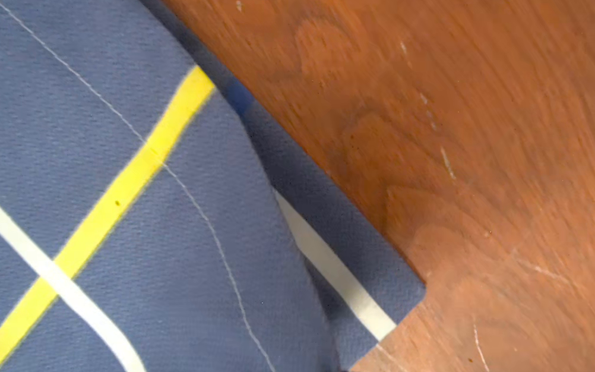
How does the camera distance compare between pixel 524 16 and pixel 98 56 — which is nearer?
pixel 524 16

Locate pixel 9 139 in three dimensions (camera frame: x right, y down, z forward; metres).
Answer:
(-0.088, -0.014, 0.135)

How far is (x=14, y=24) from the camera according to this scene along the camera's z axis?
0.13 metres

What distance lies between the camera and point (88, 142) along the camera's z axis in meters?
0.13

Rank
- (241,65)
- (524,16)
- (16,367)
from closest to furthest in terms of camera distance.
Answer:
(524,16)
(241,65)
(16,367)

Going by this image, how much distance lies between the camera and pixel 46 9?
13.2cm

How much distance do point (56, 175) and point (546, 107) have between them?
15.0 cm

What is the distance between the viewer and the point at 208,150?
0.13m

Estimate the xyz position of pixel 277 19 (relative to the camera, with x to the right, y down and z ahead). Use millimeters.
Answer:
(-6, -48, 124)

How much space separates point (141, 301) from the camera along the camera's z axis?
0.14 meters

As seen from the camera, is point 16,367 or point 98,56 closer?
point 98,56

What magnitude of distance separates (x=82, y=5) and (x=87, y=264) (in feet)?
0.25

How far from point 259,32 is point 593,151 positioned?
106 millimetres

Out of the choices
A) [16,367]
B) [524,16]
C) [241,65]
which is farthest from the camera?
[16,367]

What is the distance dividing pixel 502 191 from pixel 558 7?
51 mm

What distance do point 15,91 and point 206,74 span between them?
0.06 meters

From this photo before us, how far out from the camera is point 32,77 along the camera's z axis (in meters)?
0.13

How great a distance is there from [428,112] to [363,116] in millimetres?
20

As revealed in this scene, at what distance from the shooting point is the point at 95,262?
0.14m

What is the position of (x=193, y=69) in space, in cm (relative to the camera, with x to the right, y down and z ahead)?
(-3.1, -3.4, 12.8)

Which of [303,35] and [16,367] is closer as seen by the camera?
[303,35]

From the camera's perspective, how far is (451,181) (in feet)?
0.39

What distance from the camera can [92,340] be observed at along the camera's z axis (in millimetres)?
142
